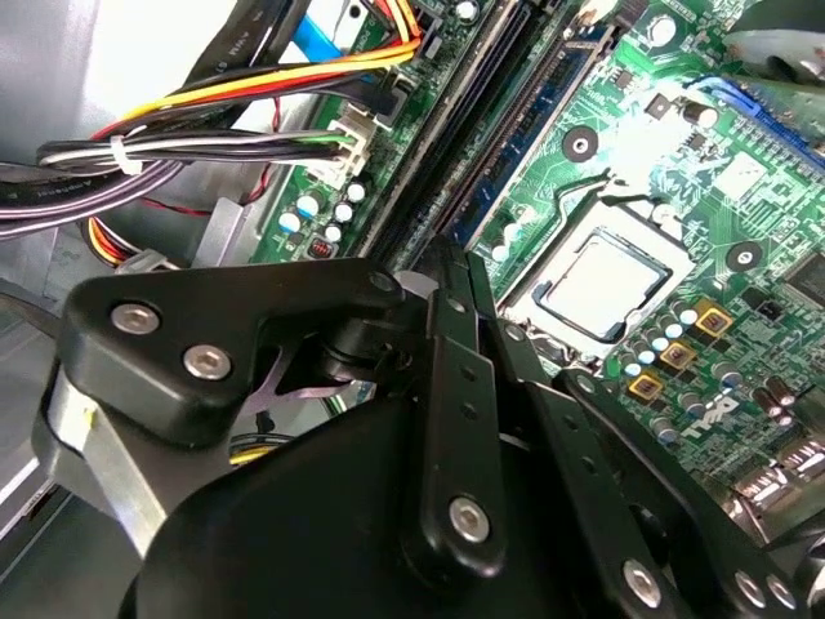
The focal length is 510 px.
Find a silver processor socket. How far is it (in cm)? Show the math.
Position in the image: (616, 258)
Opposite edges: (551, 337), (663, 205)
Span in the image = √((663 − 551)² + (337 − 205)²) = 173 px
Physical span ≈ 6.3 cm
Depth = focal length × physical span ÷ span in the image = 510 × 6.3 ÷ 173 = 18.6 cm
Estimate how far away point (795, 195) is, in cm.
17.2
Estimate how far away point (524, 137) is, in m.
0.17
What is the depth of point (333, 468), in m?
0.07
